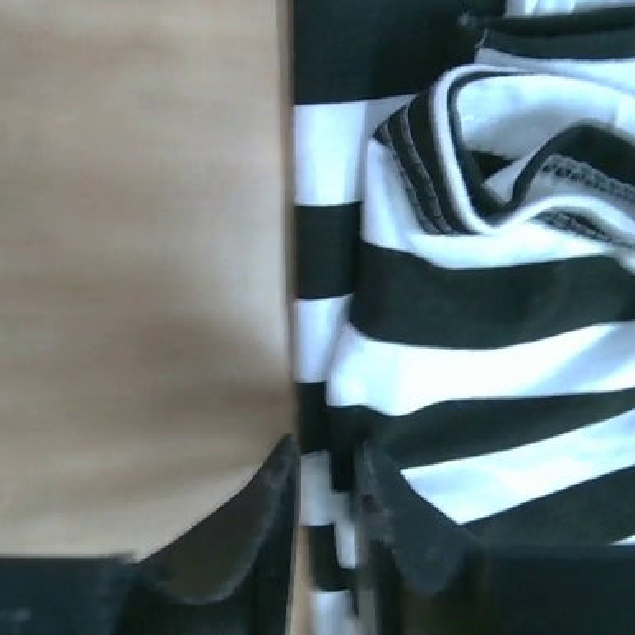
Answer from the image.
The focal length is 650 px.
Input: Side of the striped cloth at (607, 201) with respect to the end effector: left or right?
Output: right
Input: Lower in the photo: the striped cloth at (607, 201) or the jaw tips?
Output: the jaw tips
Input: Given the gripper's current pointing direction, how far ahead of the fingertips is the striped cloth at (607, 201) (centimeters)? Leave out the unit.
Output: 4.1
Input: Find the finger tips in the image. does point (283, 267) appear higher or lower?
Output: higher
